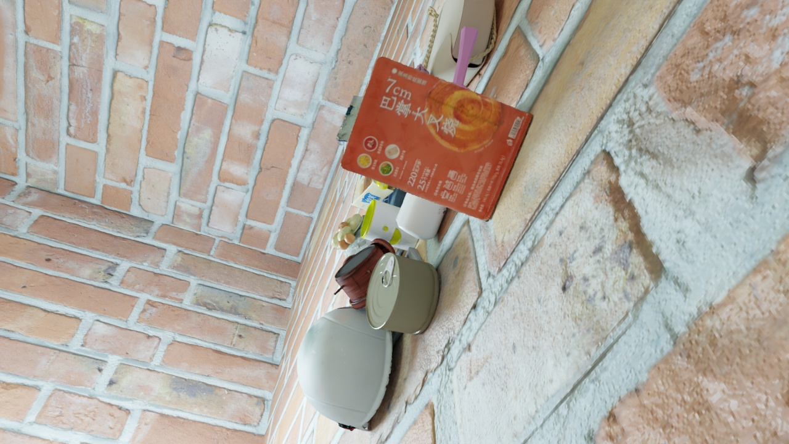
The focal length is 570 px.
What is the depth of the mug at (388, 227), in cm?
115.1
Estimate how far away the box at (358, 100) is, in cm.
105.4
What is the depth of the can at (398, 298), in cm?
94.3
